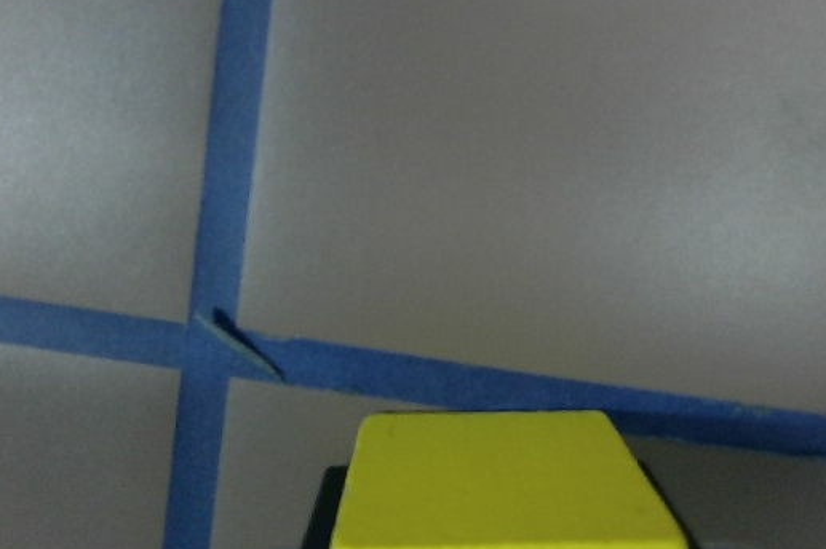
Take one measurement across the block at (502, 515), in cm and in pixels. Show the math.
Physical size ≈ 4.9 cm
Opposite edges: (339, 515), (670, 515)
Size in pixels = 670 − 339 = 331 px
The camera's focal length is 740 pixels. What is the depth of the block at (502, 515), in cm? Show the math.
Distance from the camera = focal length × physical size ÷ size in pixels = 740 × 4.9 ÷ 331 = 11.0 cm
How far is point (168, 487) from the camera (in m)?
0.161
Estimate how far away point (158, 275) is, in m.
0.155
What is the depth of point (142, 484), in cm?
16.0
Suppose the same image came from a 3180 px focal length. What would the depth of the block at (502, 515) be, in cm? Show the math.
Distance from the camera = focal length × physical size ÷ size in pixels = 3180 × 4.9 ÷ 331 = 47.1 cm
